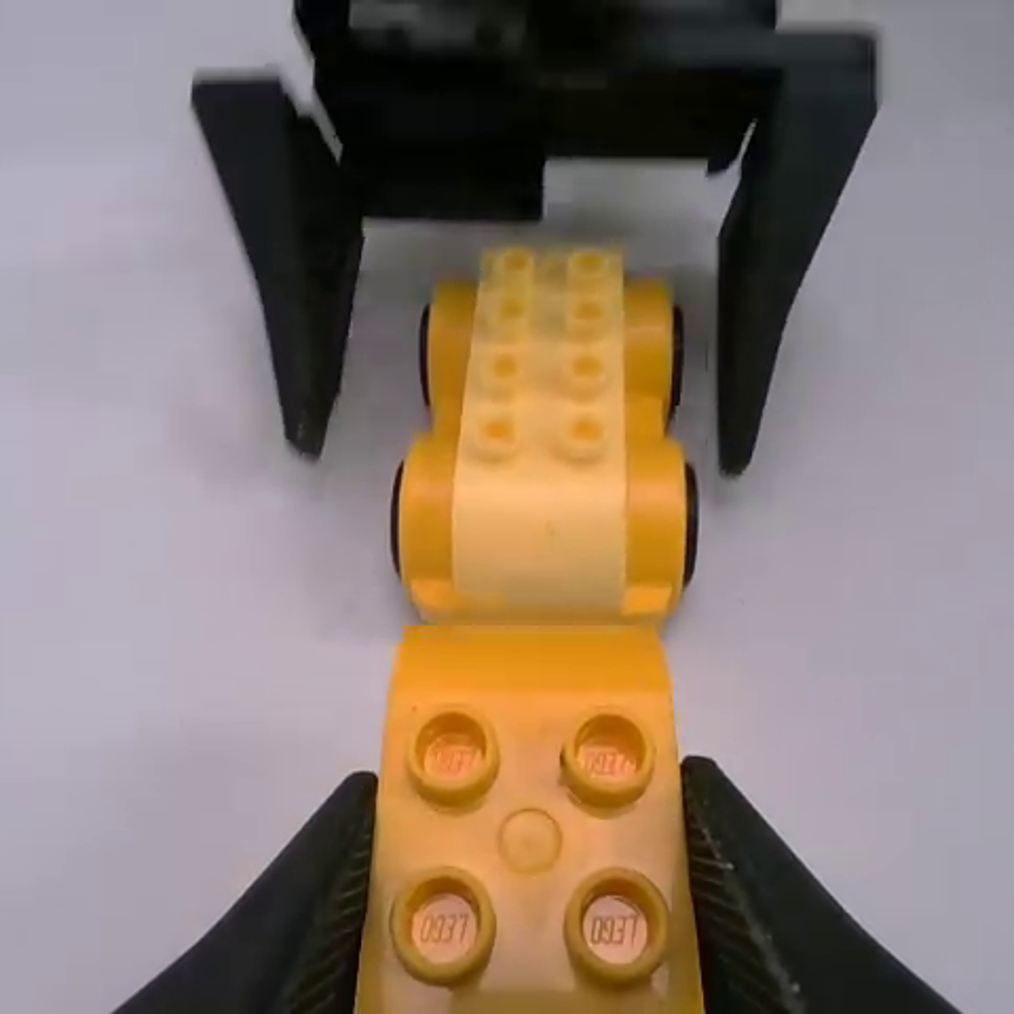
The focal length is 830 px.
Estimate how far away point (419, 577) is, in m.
0.153
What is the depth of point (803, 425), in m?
0.202
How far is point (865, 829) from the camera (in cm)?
15.0
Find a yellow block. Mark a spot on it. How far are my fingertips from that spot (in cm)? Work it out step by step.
Where the fingertips would meet: pixel (527, 814), depth ~ 9.5 cm
Yellow block: pixel (531, 860), depth ~ 8.0 cm
Forward = object depth - fingertip depth = 8.0 - 9.5 = -1.5 cm
Right of the fingertips ~ 0.0 cm
Down from the fingertips ~ -0.1 cm
Total distance = sqrt(forward**2 + right**2 + down**2) = sqrt((-1.5)**2 + 0.0**2 + (-0.1)**2) = 1.5 cm
